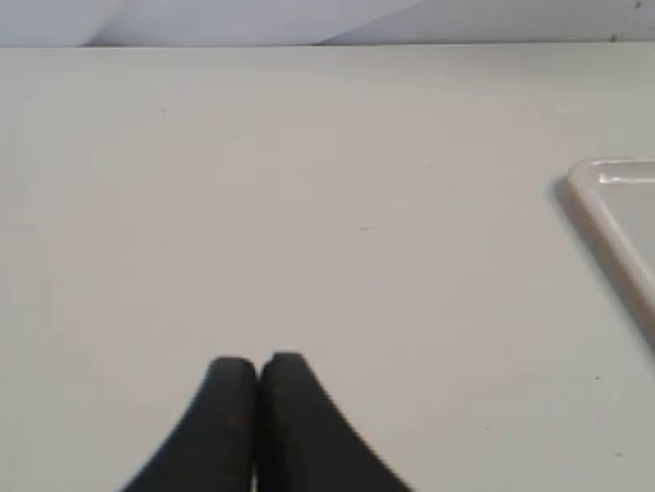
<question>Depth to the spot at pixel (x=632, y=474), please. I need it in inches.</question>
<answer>13.0 in</answer>
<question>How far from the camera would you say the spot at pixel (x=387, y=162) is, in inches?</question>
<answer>20.0 in</answer>
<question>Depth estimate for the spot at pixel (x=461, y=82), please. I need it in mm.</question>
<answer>604 mm</answer>
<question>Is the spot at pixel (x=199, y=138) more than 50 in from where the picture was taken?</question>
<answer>Nope</answer>
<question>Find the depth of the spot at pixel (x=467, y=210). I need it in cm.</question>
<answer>47.1 cm</answer>
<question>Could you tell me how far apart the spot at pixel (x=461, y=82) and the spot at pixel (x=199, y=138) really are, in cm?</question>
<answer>20.1 cm</answer>
